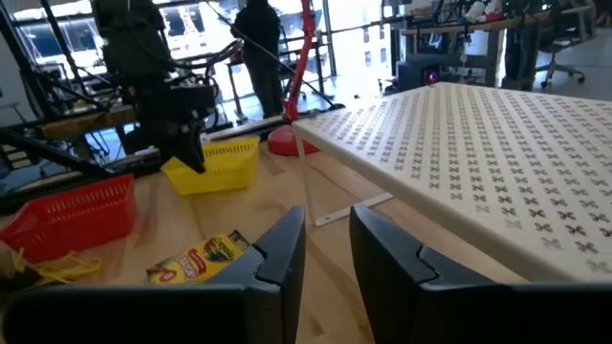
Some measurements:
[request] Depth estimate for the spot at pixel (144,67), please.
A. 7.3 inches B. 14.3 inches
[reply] B
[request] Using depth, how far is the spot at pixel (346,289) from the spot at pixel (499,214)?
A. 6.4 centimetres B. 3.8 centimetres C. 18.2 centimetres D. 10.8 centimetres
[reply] C
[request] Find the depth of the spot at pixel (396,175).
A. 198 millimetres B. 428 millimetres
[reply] A
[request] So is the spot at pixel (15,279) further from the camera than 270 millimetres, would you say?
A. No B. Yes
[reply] B
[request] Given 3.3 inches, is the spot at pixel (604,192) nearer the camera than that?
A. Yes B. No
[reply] B
